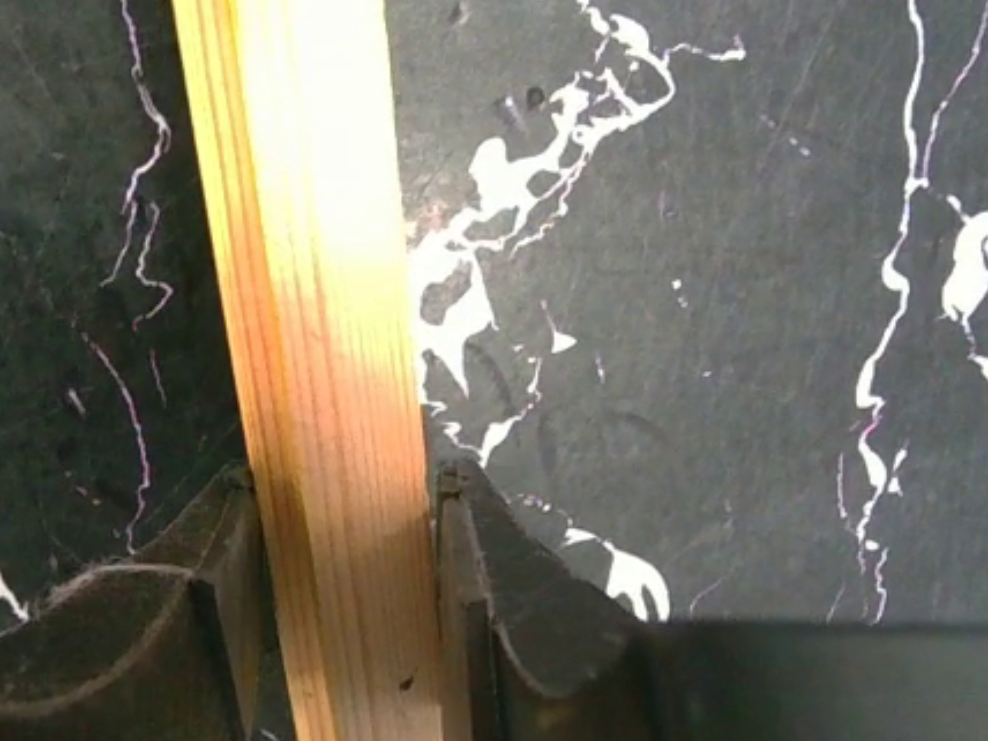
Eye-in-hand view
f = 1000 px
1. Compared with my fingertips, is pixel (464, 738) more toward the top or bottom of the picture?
Bottom.
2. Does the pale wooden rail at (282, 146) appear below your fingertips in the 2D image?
No.
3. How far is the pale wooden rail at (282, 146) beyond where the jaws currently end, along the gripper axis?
0.9 cm.
